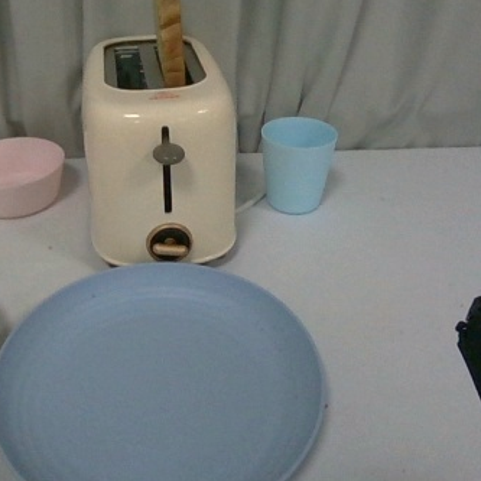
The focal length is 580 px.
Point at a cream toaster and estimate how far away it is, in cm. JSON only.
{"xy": [159, 145], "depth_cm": 45.9}
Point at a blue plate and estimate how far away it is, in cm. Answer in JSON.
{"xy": [159, 390], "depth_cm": 40.7}
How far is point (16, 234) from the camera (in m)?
0.591
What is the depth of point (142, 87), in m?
0.505
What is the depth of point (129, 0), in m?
0.597
